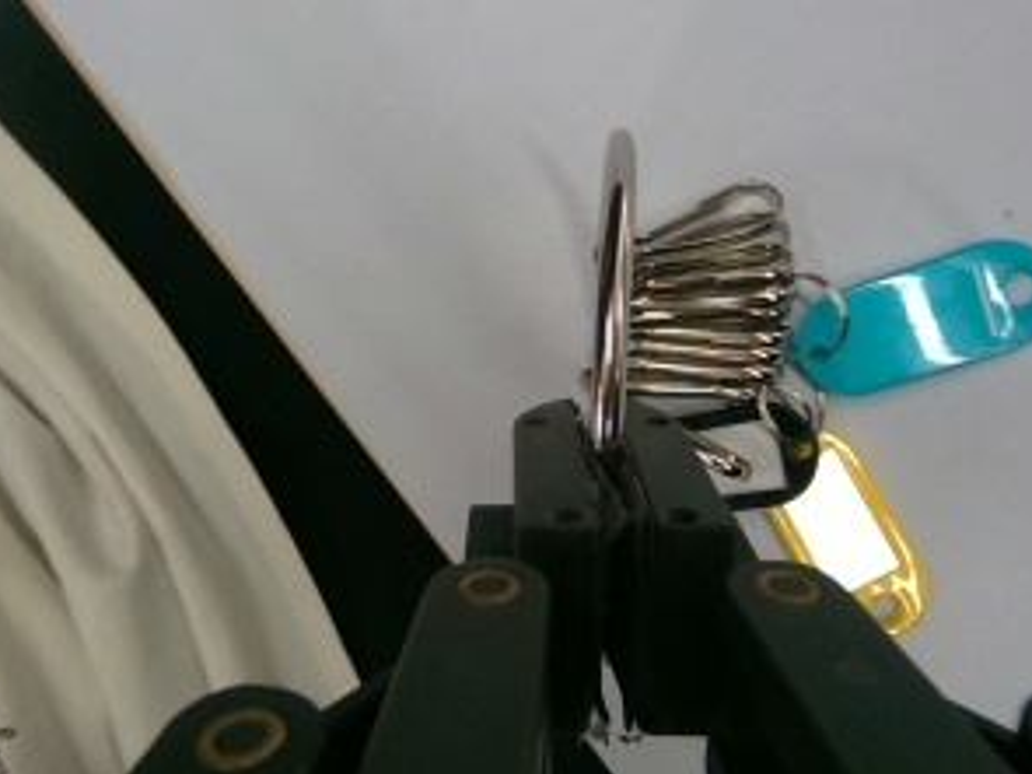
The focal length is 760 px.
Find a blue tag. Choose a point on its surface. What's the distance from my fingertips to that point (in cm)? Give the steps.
Where the fingertips would meet: at (587, 464), depth ≈ 11.2 cm
Blue tag: at (921, 316), depth ≈ 14.9 cm
Forward = object depth − fingertip depth = 14.9 − 11.2 = 3.7 cm
Right of the fingertips ≈ 6.9 cm
Down from the fingertips ≈ -2.7 cm
Total distance = √(forward² + right² + down²) = √(3.7² + 6.9² + (-2.7)²) = 8.3 cm
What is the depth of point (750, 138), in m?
0.16
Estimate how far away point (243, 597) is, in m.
0.28
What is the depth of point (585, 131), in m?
0.17
